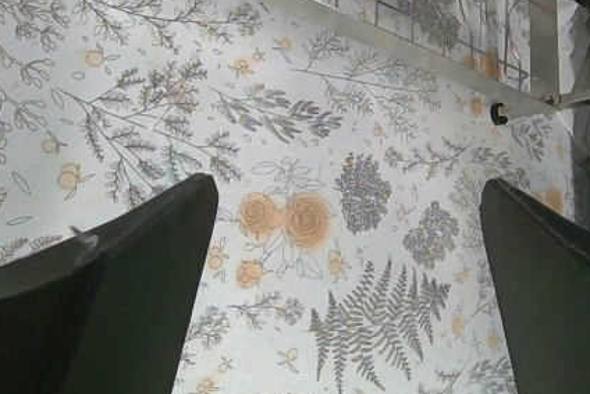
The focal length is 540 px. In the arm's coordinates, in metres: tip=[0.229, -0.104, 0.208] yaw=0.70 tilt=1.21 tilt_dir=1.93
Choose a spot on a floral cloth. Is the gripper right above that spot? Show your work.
Floral cloth: pixel (66, 96)
Going straight down, the gripper lands at: (102, 209)
Gap right in the image ≈ -0.025 m
Gap up in the image ≈ 0.059 m
Image right, in the arm's axes = (cos(yaw), sin(yaw)) = (cos(0.70), sin(0.70)) = (0.765, 0.644)
Image up, in the arm's axes = (-sin(yaw), cos(yaw)) = (-0.644, 0.765)
Move = gap right × image right + gap up × image up = -0.025 × (0.765, 0.644) + 0.059 × (-0.644, 0.765) = (-0.057, 0.029) m
Goal = tip + move = (0.229, -0.104) + (-0.057, 0.029) = (0.172, -0.075) m
Length of the move = √((-0.057)² + 0.029²) = 0.064 m
Lined up (within 0.02 m)? 0.064 ≥ 0.02, so no
